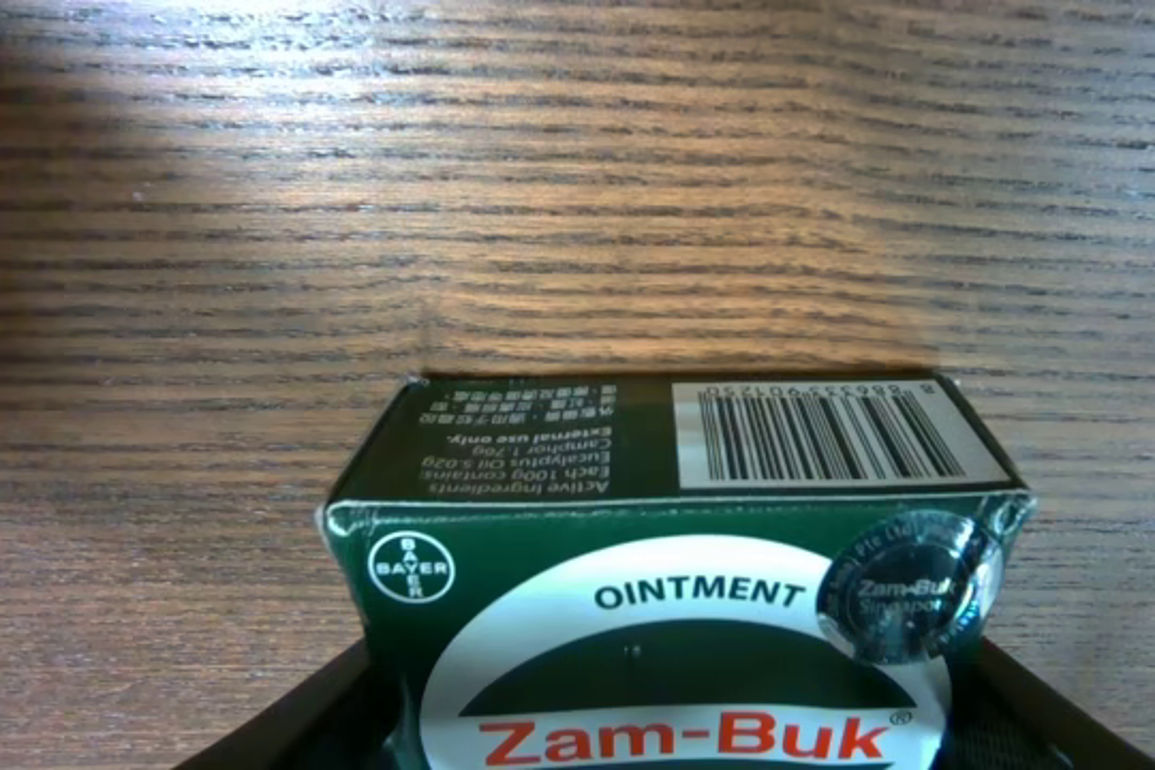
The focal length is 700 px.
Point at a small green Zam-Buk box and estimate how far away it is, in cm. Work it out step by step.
Location: (672, 563)
Opposite edges: (348, 575), (1002, 569)
Span in the image = √((1002 - 348)² + (575 - 569)²) = 654 px
Physical span ≈ 6.0 cm
Depth = focal length × physical span / span in the image = 700 × 6.0 / 654 = 6.4 cm
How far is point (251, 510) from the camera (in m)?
0.092
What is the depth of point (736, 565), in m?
0.063
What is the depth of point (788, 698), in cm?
6.9
